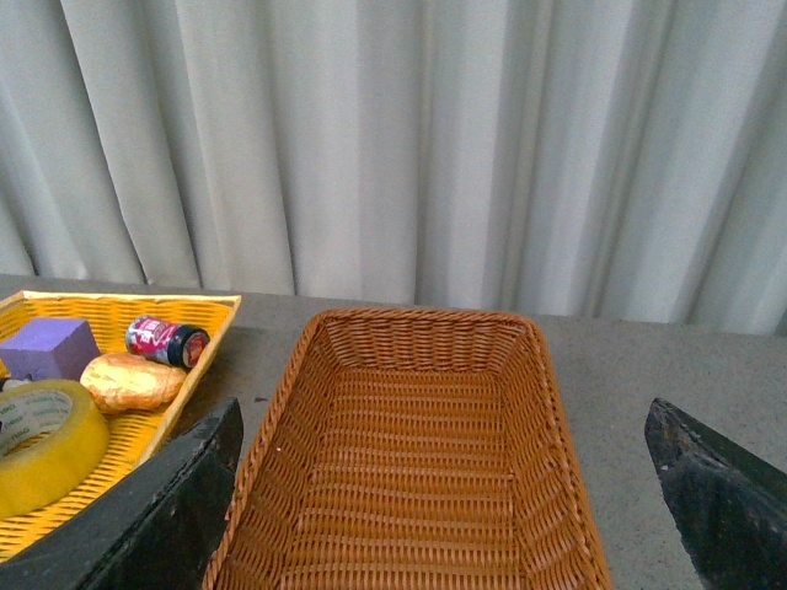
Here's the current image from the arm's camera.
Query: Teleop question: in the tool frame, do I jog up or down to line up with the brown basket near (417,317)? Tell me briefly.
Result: It's down in the gripper's frame.
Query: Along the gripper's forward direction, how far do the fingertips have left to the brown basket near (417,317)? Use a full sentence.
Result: Along the tool axis, the brown basket near (417,317) sits beyond the tool tip by 367 millimeters.
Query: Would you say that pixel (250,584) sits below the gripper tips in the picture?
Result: Yes.
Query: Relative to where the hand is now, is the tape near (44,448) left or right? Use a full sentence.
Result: Relative to the gripper, the tape near (44,448) is on the left.
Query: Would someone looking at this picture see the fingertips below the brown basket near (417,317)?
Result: Yes.
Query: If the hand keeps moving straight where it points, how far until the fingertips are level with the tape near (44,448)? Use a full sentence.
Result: The forward distance from the fingertips along the gripper's pointing direction to the tape near (44,448) is 201 millimeters.
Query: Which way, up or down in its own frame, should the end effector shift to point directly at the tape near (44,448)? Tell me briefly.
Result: The gripper should go down.
